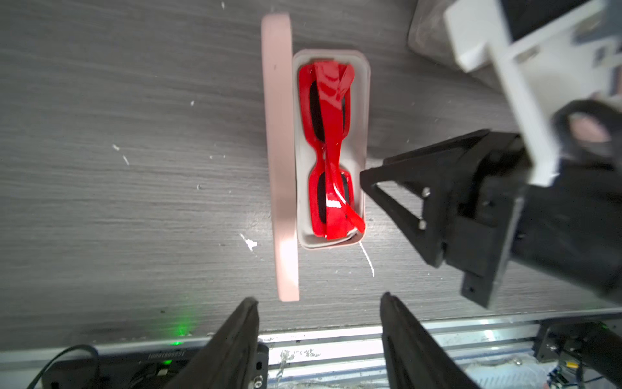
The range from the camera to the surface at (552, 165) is 0.089 meters.
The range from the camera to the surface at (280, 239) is 0.128 meters.
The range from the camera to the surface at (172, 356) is 0.214 meters.
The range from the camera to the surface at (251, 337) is 0.086 meters.
